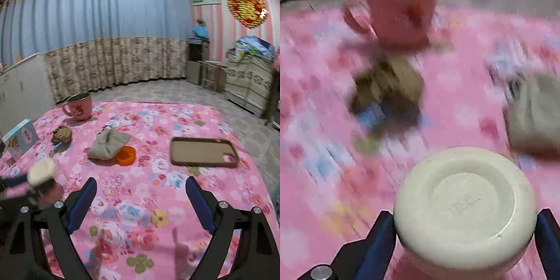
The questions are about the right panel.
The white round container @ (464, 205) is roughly 6 centimeters across.
